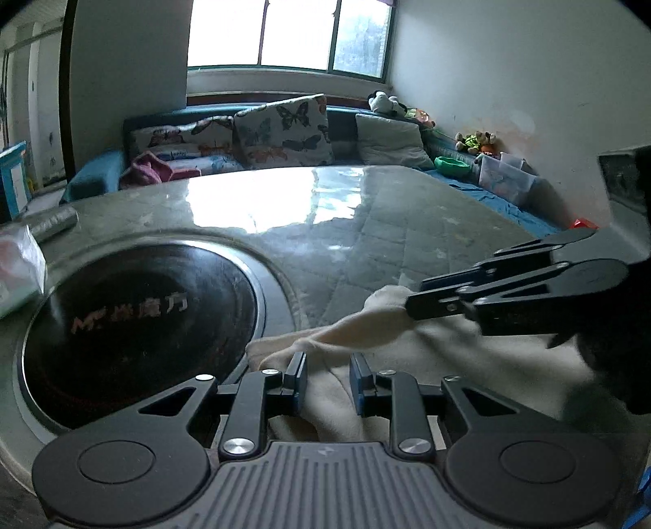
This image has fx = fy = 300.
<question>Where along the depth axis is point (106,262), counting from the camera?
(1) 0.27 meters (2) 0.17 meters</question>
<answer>(1) 0.27 meters</answer>
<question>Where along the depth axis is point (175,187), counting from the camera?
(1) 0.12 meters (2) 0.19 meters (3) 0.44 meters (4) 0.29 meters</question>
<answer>(3) 0.44 meters</answer>
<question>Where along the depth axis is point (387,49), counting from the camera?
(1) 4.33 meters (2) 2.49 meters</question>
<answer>(2) 2.49 meters</answer>
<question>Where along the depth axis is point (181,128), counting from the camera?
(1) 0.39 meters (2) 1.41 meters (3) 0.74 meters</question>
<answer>(2) 1.41 meters</answer>
